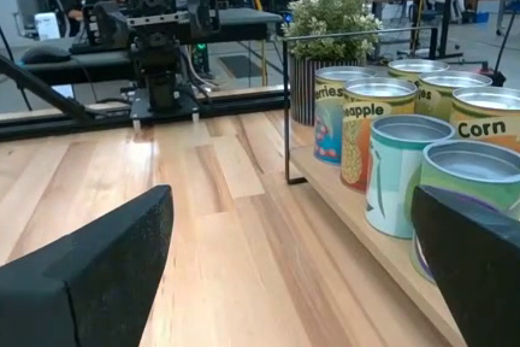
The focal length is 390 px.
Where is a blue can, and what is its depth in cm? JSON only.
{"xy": [332, 76], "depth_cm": 42.4}
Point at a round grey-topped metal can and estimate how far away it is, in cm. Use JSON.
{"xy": [424, 130], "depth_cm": 31.6}
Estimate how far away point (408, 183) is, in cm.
29.9
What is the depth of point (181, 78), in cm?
75.9
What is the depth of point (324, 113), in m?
0.44
